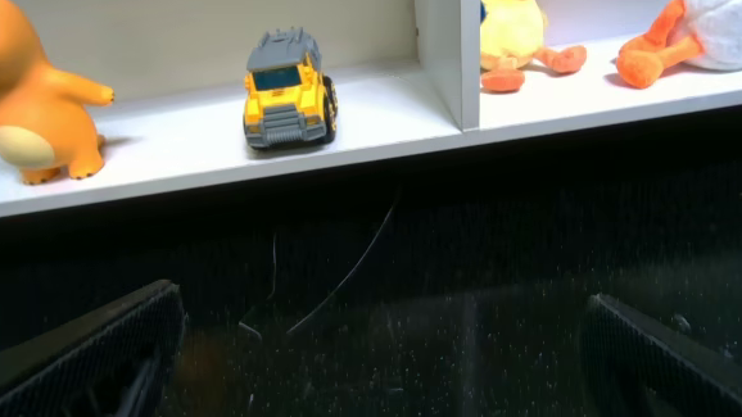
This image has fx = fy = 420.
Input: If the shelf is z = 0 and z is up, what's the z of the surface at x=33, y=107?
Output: Approx. 6.1 centimetres.
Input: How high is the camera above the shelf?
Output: Approx. 14.4 centimetres.
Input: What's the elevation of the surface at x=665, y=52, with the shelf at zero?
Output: Approx. 2.1 centimetres.
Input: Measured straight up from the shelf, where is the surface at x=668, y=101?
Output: Approx. 0.0 centimetres.
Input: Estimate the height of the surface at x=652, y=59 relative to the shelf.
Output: Approx. 2.0 centimetres.
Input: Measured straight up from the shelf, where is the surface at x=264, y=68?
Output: Approx. 6.3 centimetres.
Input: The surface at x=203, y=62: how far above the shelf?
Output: Approx. 2.7 centimetres.
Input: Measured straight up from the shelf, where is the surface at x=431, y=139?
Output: Approx. 0.0 centimetres.
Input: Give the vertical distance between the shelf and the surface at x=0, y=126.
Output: Approx. 5.4 centimetres.
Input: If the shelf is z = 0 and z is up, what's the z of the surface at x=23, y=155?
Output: Approx. 3.1 centimetres.
